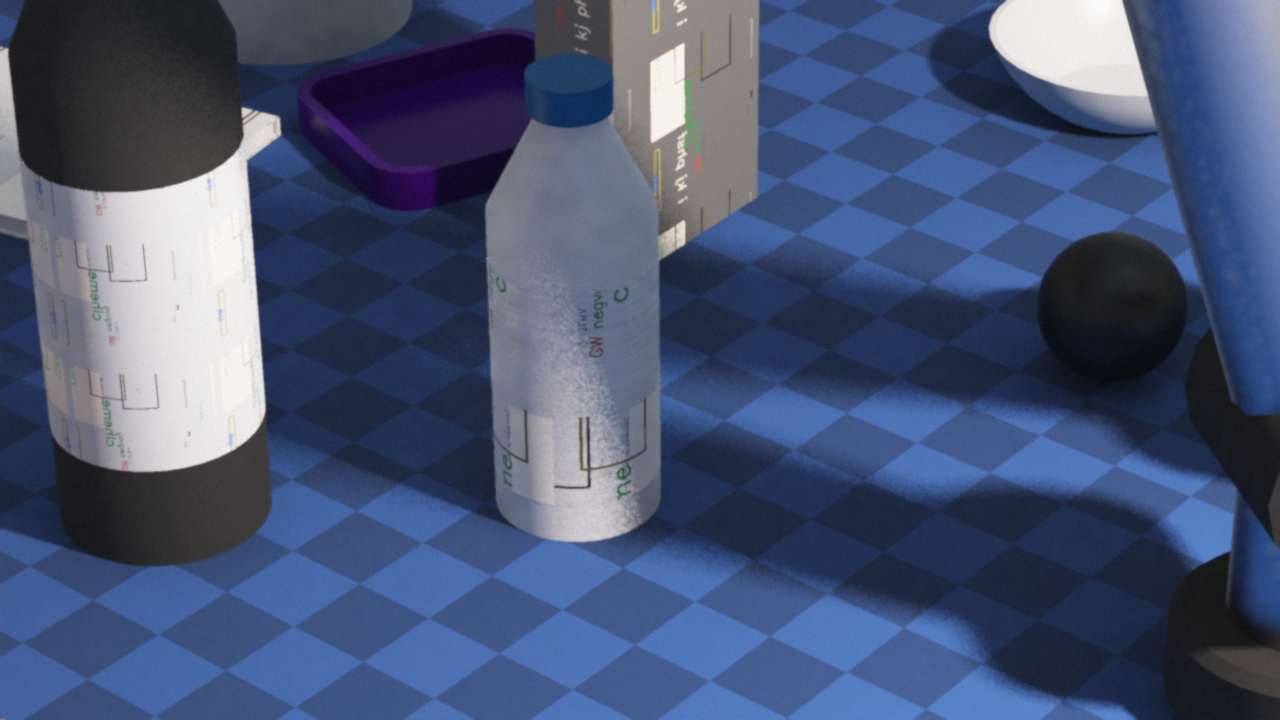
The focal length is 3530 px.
The ball at x=1112, y=306 is how far from the camera? Report lengths in meters.
=> ~1.31 meters
Tell me which of the bottle at x=574, y=315 and the tray at x=423, y=118 sits nearer to the lens.
=> The bottle
Going by depth from the camera, is point x=116, y=19 the nearer one relative to point x=664, y=271?
=> Yes
please estimate depth for point x=51, y=236
Report lengths in meters.
=> ~1.19 meters
Which of point x=13, y=117 or point x=504, y=325 is the shorter distance from the camera?
=> Point x=504, y=325
Does the camera see point x=777, y=167 at a greater distance than point x=159, y=291?
=> Yes
How far does the ball at x=1112, y=306 sit from point x=51, y=236? Report lengths in meters.
=> ~0.39 meters
